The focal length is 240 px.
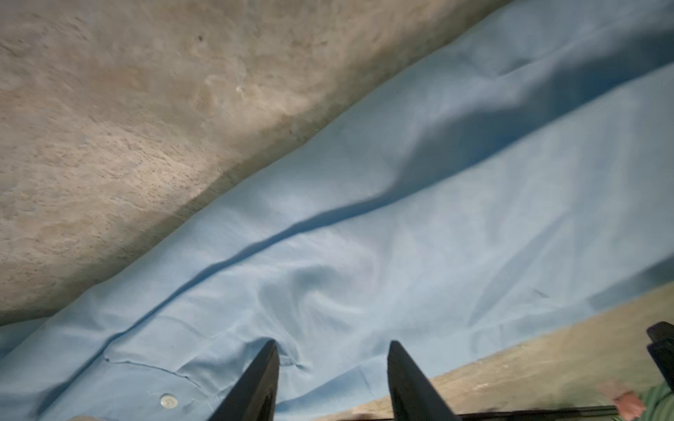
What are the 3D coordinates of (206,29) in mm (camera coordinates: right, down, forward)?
(-47, -66, 89)

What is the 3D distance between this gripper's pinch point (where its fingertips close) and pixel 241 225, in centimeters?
6.8

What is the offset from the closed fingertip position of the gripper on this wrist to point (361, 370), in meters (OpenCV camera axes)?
(0.029, 0.086, 0.128)

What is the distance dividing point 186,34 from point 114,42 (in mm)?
26

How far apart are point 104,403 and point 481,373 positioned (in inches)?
15.30

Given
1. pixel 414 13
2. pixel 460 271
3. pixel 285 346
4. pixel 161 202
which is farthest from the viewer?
pixel 285 346

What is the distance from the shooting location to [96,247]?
129 mm

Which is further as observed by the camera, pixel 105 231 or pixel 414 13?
pixel 105 231

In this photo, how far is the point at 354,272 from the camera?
0.144 m

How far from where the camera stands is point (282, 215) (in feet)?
0.377

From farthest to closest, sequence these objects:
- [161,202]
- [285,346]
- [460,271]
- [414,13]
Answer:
[285,346] > [460,271] > [161,202] > [414,13]

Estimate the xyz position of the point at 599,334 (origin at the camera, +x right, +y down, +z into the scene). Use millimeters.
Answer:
(350, 146, 308)

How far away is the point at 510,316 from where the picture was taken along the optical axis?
185mm

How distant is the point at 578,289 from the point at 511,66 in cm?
17.2

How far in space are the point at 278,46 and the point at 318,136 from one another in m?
0.036

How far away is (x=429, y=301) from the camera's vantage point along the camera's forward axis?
170mm

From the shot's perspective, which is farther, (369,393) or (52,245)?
(369,393)

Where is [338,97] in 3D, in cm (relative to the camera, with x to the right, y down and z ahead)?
(0.3, -5.1, 10.9)

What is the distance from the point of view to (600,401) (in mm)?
491

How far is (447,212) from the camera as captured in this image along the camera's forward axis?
0.418ft

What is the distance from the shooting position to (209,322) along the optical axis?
149mm

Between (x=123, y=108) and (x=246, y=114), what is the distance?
0.161ft

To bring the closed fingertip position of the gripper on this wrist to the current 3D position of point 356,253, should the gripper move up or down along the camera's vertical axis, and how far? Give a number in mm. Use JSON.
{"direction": "up", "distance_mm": 30}

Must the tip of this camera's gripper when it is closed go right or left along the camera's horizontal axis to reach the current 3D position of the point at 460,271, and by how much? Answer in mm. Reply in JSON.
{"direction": "right", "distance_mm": 83}

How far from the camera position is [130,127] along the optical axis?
10.2cm

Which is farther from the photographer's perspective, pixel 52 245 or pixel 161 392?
pixel 161 392

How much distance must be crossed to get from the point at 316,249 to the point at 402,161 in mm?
62
